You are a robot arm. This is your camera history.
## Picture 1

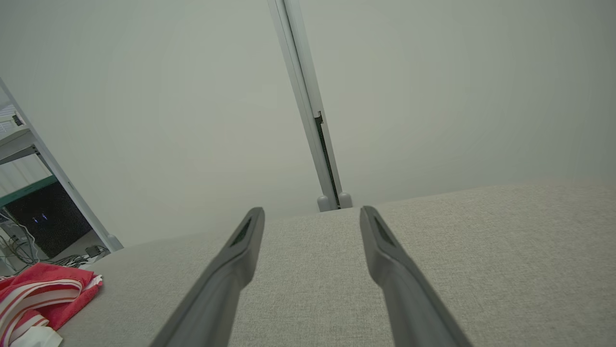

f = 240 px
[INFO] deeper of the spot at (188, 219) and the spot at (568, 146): the spot at (188, 219)
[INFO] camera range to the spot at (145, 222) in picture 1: 95.5 cm
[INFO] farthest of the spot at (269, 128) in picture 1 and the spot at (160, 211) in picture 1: the spot at (160, 211) in picture 1
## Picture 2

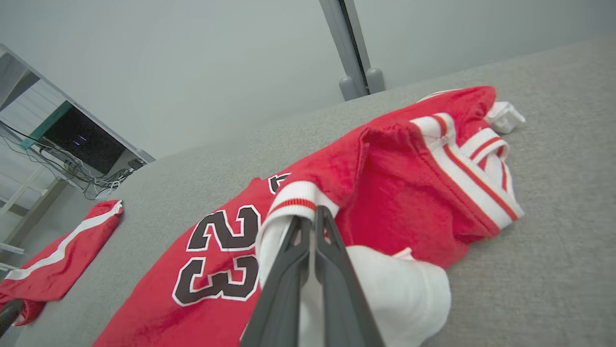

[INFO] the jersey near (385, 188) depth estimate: 15.6 cm
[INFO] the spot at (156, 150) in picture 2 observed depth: 103.5 cm
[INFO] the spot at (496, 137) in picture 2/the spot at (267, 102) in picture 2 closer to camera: the spot at (496, 137) in picture 2
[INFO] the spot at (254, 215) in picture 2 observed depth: 20.8 cm
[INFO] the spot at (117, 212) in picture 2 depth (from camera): 42.9 cm
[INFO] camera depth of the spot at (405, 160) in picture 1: 69.1 cm
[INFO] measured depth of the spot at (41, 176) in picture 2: 206.0 cm
